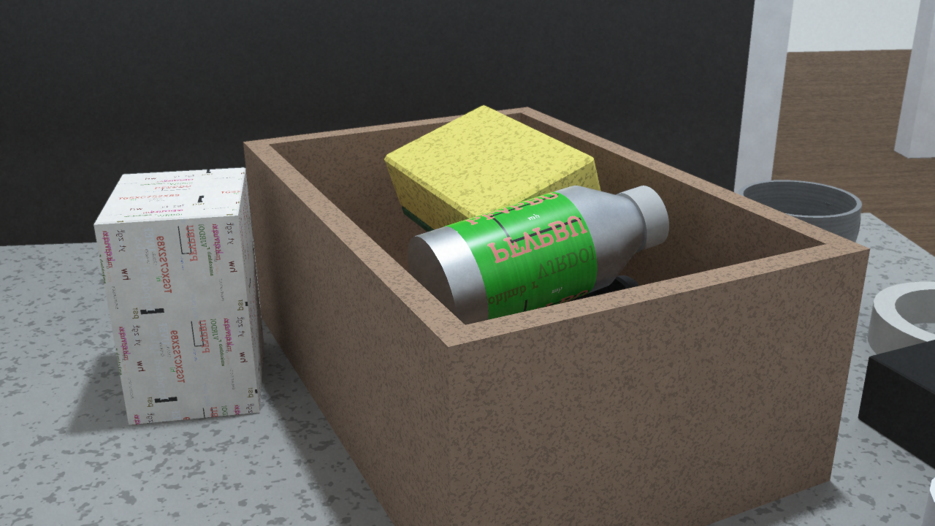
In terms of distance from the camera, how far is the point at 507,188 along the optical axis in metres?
0.46

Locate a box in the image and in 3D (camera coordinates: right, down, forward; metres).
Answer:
(182, 294), at (-0.145, 0.016, 0.468)

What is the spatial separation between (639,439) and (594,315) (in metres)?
0.07

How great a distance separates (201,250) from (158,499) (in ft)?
0.40

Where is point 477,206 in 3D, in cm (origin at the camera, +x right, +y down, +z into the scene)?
(0.5, -2.8, 45.5)

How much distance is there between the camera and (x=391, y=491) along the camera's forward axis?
1.342ft

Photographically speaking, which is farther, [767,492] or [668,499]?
[767,492]

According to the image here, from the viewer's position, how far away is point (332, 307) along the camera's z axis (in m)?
0.44

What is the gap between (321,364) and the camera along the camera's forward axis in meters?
0.48

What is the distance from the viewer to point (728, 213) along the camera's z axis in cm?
45.6

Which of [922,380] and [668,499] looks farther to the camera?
[922,380]

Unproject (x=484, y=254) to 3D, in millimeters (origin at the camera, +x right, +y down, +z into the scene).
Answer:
(7, -4, 393)

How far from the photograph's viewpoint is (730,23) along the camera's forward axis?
105.7 cm

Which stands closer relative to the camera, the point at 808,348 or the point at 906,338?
the point at 808,348

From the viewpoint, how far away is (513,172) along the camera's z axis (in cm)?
47.3

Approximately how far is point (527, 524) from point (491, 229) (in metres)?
0.12

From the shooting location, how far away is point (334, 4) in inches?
39.78

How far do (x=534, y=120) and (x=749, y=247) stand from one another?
0.21 meters
